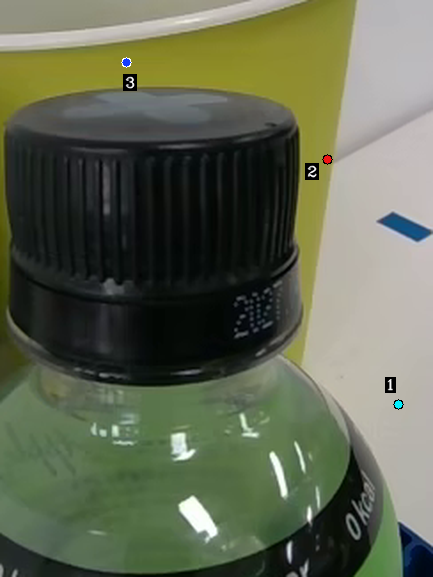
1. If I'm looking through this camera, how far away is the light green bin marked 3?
That's 20 centimetres.
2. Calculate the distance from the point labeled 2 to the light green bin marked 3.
Around 12 centimetres, point to point.
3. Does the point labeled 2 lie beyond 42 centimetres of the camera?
no
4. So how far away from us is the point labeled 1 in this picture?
The point labeled 1 sits about 38 centimetres away.
